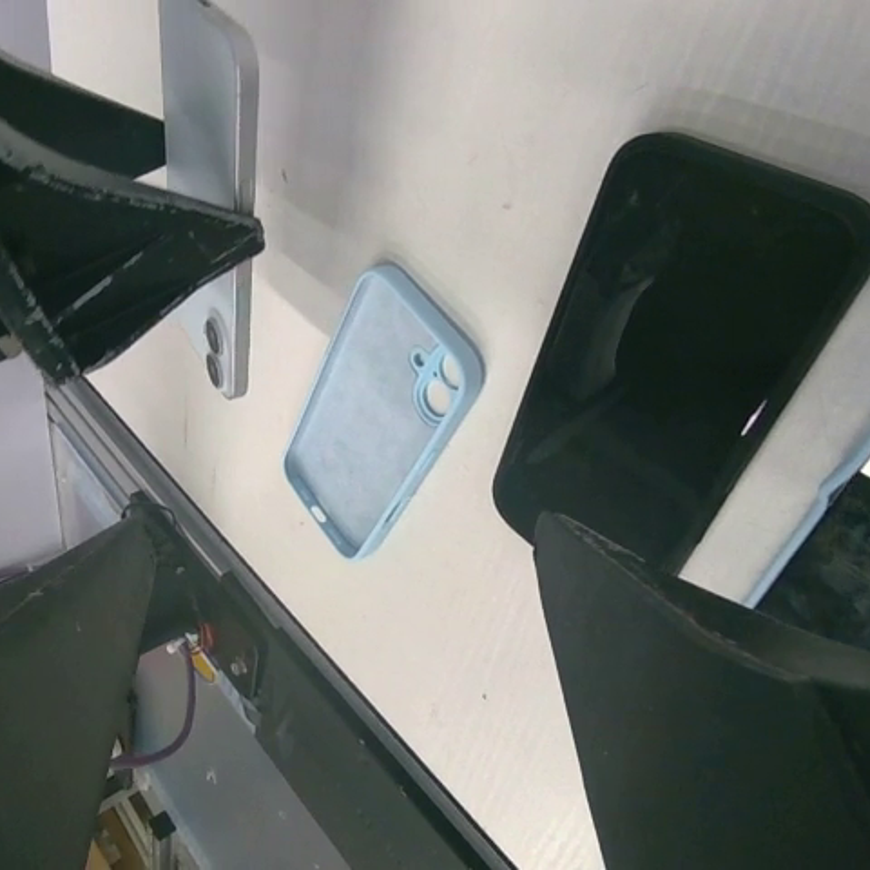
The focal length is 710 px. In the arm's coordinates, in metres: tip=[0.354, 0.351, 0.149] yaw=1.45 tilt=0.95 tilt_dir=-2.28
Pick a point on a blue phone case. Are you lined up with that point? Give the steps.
Blue phone case: pixel (397, 381)
Going straight down, the gripper lands at: (645, 396)
Offset right in the image ≈ -0.121 m
Offset up in the image ≈ -0.027 m (as if seen from straight overhead; perspective puts the point's pixel above the landing spot)
Image right, in the arm's axes = (cos(yaw), sin(yaw)) = (cos(1.45), sin(1.45)) = (0.121, 0.993)
Image up, in the arm's axes = (-sin(yaw), cos(yaw)) = (-0.993, 0.121)
Move = offset right * image right + offset up * image up = -0.121 * (0.121, 0.993) + (-0.027) * (-0.993, 0.121) = (0.012, -0.123) m
Target = tip + move = (0.354, 0.351) + (0.012, -0.123) = (0.366, 0.228) m
Distance to move = sqrt(0.012^2 + (-0.123)^2) = 0.124 m
Lined up (within 0.02 m)? 0.124 >= 0.02, so no
